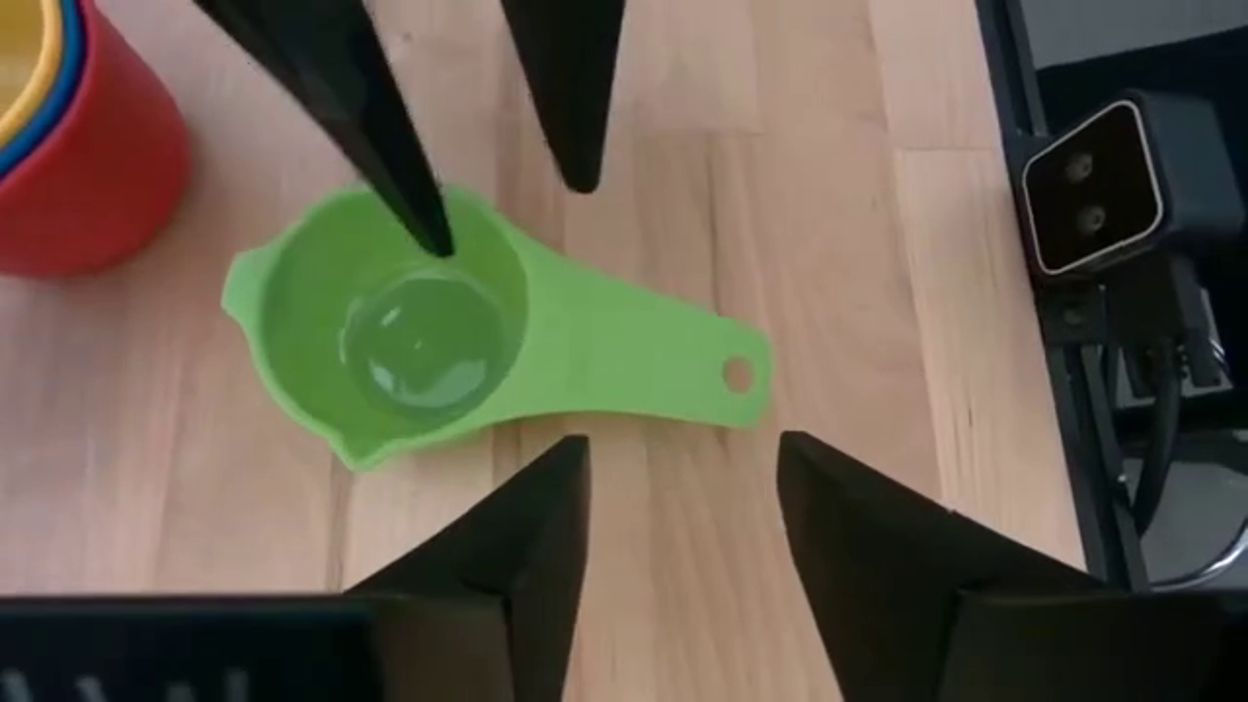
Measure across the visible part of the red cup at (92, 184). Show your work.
Physical size ≈ 6.6 cm
Edges: (52, 275), (145, 65)
Size in pixels = √((145 - 52)² + (275 - 65)²) = 230 px
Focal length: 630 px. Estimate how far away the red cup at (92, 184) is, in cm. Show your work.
Distance = focal length · physical size / size in pixels = 630 · 6.6 / 230 = 18.1 cm
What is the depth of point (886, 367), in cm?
20.8
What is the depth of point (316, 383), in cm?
16.5
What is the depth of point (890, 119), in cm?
23.1
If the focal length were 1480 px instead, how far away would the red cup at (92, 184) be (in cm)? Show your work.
Distance = focal length · physical size / size in pixels = 1480 · 6.6 / 230 = 42.5 cm
